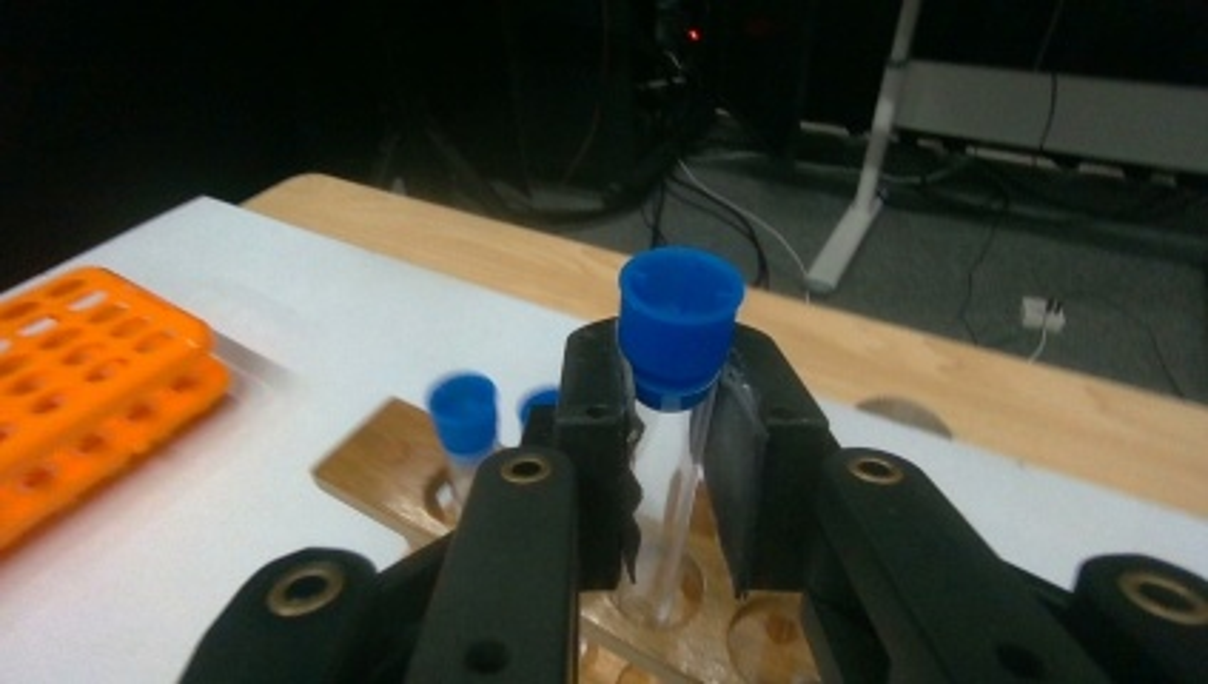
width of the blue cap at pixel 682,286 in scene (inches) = 0.5
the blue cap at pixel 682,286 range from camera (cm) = 7.1
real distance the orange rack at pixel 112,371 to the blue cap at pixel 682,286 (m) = 0.324
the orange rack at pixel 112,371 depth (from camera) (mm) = 289
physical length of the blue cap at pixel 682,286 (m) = 0.019
